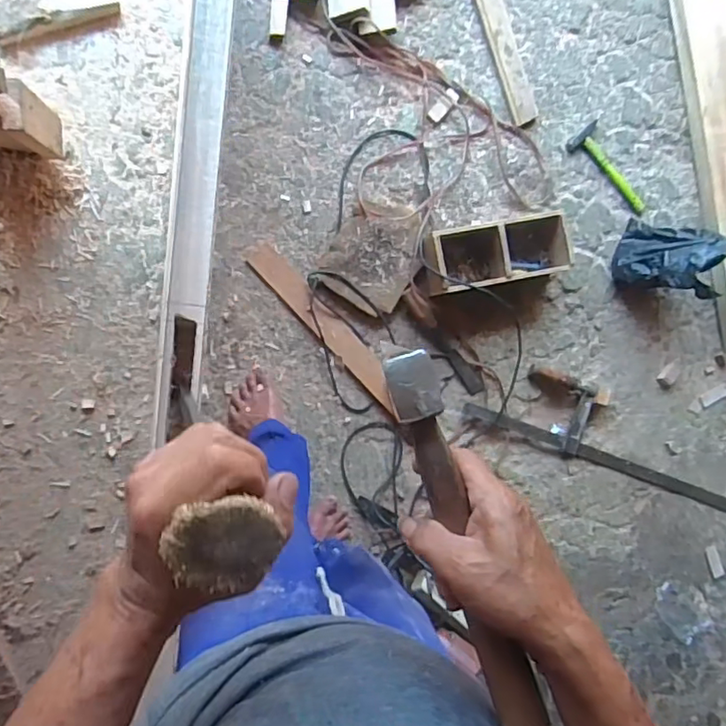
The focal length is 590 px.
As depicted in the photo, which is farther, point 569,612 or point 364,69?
point 364,69

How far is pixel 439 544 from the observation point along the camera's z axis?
385mm

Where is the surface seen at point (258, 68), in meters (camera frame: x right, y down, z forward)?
(-0.214, -0.598, 1.196)

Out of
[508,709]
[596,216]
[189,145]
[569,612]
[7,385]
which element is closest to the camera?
[569,612]

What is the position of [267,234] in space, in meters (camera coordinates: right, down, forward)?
(-0.200, -0.267, 1.219)

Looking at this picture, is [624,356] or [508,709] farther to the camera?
[624,356]

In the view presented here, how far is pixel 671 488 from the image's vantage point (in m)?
1.417

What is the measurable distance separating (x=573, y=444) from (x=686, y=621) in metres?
0.553

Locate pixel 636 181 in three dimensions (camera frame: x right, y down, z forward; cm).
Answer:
(62.5, -41.7, 138.2)

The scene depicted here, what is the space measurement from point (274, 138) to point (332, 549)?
82.0 cm

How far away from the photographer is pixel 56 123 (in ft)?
3.381

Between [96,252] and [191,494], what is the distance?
996mm

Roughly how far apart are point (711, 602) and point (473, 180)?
3.846ft

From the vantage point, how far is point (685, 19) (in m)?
1.356

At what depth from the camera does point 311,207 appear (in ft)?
4.040

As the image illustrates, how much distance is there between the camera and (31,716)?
309 millimetres

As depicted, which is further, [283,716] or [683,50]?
[683,50]

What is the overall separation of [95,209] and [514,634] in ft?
3.588

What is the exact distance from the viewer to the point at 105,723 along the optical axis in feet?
1.021

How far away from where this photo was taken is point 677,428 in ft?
4.655

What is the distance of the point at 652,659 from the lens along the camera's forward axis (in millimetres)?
1439

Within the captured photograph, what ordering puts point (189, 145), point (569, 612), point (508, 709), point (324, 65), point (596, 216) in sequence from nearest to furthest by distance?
point (569, 612) → point (508, 709) → point (189, 145) → point (324, 65) → point (596, 216)

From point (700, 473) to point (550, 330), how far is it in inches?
20.74
